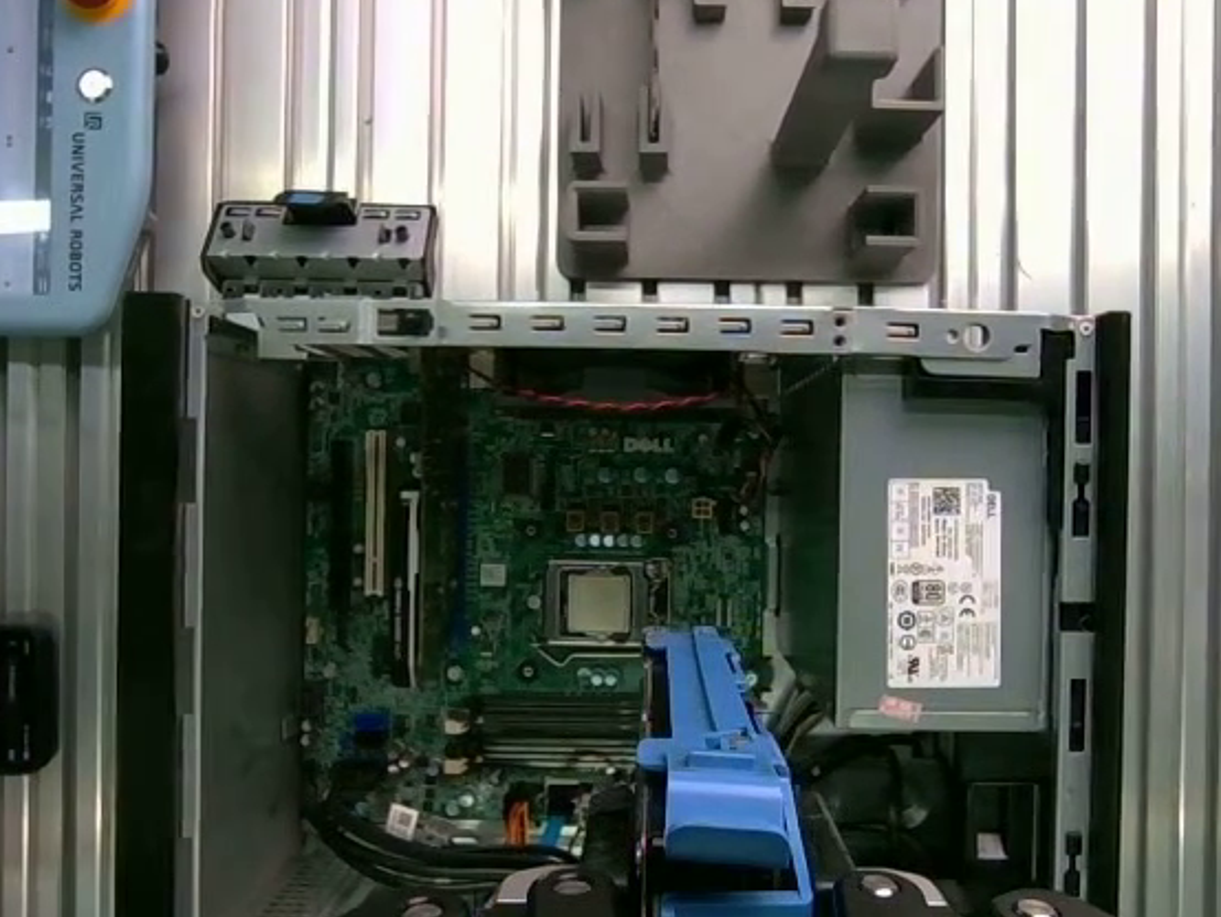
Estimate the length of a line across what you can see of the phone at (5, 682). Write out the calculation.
Actual span ≈ 8.0 cm
Opposite edges: (5, 624), (5, 774)
Apparent span = 774 − 624 = 150 px
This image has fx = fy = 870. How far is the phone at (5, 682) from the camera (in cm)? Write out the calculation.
Depth = focal length × actual span / apparent span = 870 × 8.0 / 150 = 46.4 cm
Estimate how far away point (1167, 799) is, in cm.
48.6
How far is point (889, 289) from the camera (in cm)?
48.0
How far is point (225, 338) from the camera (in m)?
0.334
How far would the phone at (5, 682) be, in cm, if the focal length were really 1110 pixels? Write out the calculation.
Depth = focal length × actual span / apparent span = 1110 × 8.0 / 150 = 59.2 cm
